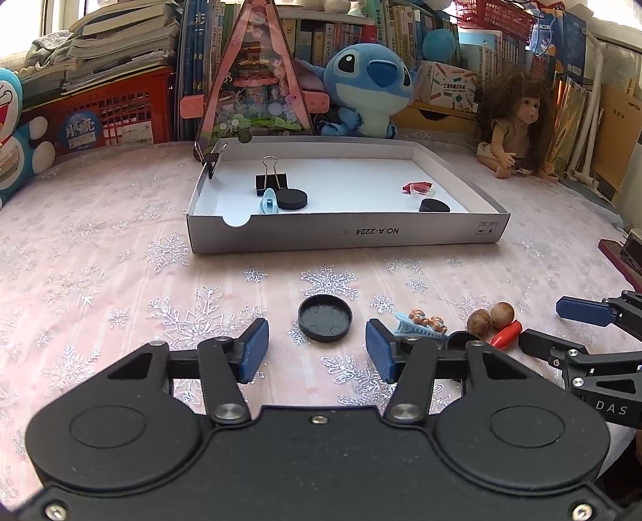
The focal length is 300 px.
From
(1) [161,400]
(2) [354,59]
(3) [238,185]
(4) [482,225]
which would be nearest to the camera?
(1) [161,400]

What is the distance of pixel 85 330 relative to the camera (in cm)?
15.0

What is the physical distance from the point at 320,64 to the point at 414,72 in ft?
0.582

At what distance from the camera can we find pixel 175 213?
0.875 ft

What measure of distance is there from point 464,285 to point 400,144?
0.287 m

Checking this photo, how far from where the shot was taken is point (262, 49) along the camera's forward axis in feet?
1.114

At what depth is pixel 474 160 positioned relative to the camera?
52.7 centimetres

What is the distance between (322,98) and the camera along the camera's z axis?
42.3 cm

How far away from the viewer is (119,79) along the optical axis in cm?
34.4

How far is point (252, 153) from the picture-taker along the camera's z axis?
39.8 cm

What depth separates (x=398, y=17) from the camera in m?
0.460

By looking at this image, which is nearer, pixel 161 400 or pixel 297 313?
pixel 161 400

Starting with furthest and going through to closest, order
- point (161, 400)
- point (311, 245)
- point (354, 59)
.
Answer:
1. point (354, 59)
2. point (311, 245)
3. point (161, 400)

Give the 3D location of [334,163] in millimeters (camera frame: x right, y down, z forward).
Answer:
(21, -124, 403)

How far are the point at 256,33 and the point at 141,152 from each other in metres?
0.261

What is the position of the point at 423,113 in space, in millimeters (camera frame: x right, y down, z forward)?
(211, -284, 534)

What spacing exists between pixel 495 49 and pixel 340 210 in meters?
0.594

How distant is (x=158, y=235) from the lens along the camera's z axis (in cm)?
23.8

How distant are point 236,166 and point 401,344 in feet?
1.104

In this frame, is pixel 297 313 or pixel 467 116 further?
pixel 467 116

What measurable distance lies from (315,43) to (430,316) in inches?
20.49

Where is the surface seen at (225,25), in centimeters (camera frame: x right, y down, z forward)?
(-15.7, -38.3, 37.7)

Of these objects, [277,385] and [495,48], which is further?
[495,48]
